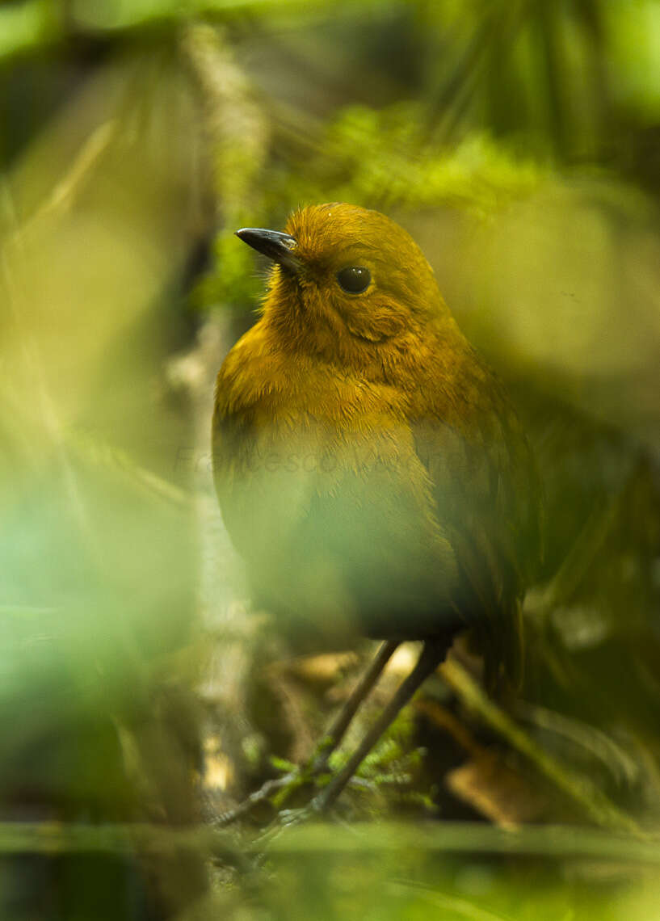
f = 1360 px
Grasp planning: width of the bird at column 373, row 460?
66 millimeters
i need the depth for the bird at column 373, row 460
287 millimeters
